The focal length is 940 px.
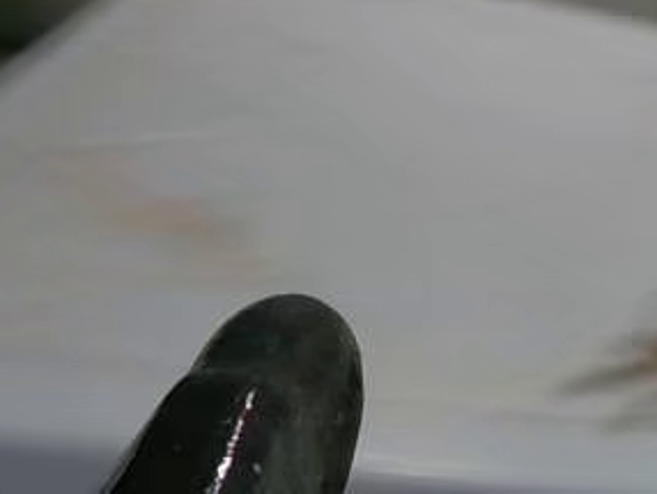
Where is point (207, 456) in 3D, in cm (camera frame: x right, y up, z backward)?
(-0.9, -1.5, -7.0)

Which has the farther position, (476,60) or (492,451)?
(476,60)

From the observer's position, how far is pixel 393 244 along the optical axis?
36.4 cm

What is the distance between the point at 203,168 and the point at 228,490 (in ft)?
1.14

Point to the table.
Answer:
(442, 136)

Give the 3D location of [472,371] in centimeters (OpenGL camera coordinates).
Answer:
(4.4, -3.8, -28.7)

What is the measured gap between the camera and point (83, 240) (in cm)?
33.7

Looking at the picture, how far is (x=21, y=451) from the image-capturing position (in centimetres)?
23.7

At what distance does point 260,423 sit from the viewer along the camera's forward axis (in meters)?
0.07

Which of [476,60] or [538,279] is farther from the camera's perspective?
[476,60]

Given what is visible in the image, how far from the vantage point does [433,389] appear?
10.86 inches

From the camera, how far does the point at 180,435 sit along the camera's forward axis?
0.239 ft

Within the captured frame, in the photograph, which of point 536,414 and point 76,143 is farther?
point 76,143

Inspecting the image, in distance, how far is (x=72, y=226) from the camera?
34.5cm

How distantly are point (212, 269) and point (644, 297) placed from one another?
15.9cm

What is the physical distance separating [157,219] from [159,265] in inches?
1.40

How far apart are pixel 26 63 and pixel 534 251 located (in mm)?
283

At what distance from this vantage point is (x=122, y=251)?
0.33m
